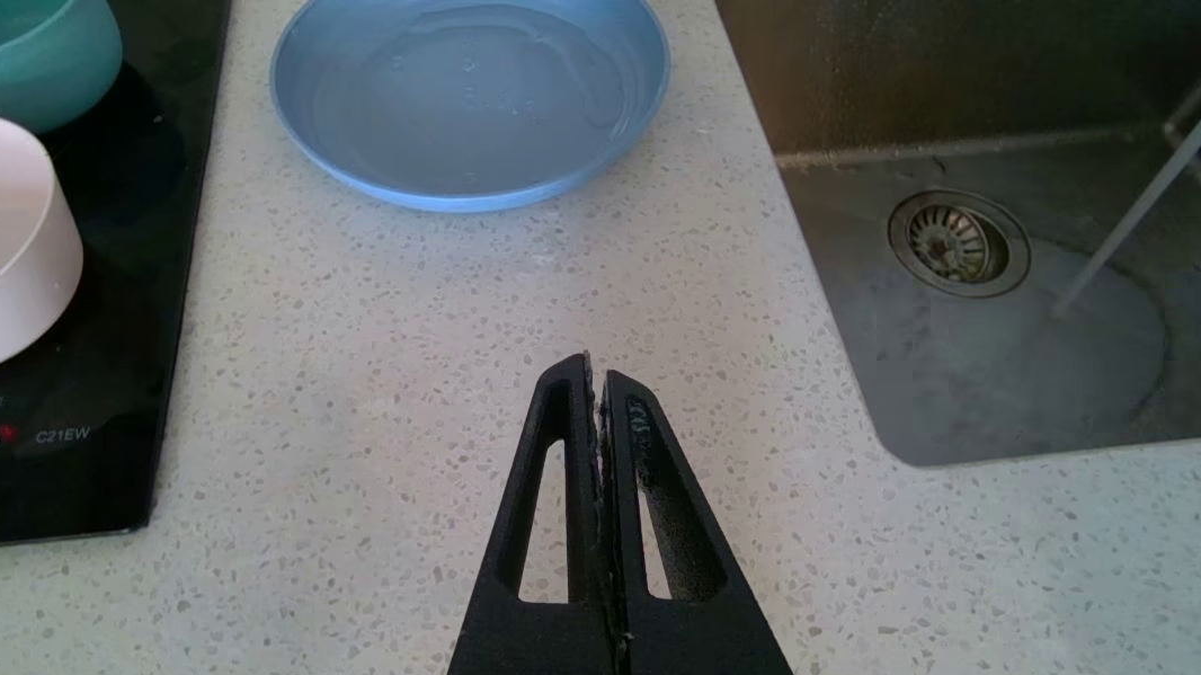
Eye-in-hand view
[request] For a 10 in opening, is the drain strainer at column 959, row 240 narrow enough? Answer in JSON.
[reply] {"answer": true}
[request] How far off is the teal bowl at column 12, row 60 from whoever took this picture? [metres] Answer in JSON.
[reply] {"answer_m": 0.340}
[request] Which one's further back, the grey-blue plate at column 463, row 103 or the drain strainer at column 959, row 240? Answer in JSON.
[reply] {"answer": "drain strainer"}
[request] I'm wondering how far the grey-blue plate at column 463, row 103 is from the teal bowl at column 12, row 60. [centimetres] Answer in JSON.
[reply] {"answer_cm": 21.3}
